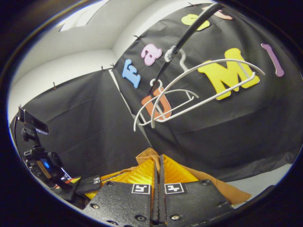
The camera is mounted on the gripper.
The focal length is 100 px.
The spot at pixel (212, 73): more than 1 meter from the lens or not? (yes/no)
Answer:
no
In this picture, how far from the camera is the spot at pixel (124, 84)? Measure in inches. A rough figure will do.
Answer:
45
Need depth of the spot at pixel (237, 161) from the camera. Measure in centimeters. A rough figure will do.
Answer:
57
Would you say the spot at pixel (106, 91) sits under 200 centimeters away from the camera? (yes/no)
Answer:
yes
